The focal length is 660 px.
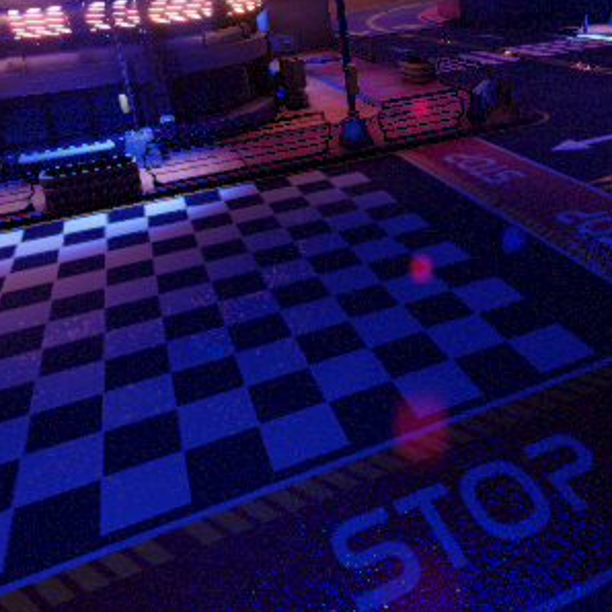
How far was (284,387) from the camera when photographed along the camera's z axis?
31.5 feet

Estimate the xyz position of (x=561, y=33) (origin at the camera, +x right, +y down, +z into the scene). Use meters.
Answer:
(16.04, -17.04, 37.08)

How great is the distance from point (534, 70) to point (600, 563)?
1023 inches

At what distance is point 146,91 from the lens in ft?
68.5

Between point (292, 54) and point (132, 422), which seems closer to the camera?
point (132, 422)

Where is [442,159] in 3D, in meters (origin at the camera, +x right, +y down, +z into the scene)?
(3.83, -4.11, 17.61)

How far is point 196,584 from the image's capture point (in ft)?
23.4

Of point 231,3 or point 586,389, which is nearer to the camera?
point 586,389

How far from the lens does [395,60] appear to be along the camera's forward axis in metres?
34.6

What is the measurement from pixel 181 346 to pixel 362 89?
760 inches

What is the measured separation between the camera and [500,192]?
14798 millimetres

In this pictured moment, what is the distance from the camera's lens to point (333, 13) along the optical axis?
6895 cm

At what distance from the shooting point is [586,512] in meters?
6.79

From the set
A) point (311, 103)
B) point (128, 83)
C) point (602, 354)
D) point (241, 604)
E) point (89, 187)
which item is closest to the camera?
point (241, 604)

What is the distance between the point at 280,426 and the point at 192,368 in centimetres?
212

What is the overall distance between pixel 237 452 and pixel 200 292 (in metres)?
4.58

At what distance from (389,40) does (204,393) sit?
39.4 meters

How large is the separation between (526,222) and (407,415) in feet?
20.7

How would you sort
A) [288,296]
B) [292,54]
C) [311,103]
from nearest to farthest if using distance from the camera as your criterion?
1. [288,296]
2. [311,103]
3. [292,54]

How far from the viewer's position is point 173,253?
14.4 meters

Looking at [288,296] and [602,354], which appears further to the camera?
[288,296]

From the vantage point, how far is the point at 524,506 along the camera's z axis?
7023 millimetres

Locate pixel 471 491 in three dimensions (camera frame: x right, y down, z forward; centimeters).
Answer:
(182, 193, 734)
